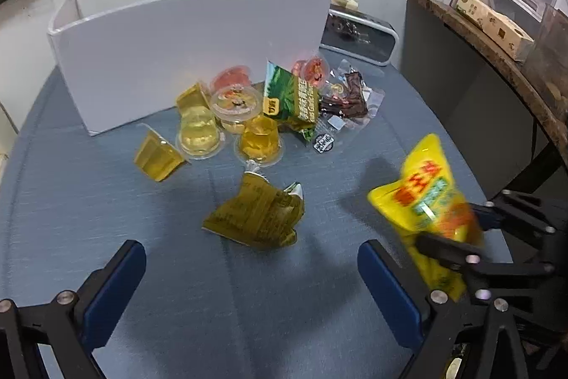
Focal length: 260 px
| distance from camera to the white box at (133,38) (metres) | 0.18 |
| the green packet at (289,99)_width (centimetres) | 6 |
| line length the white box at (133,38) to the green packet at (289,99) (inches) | 6 |
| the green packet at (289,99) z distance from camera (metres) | 0.22 |
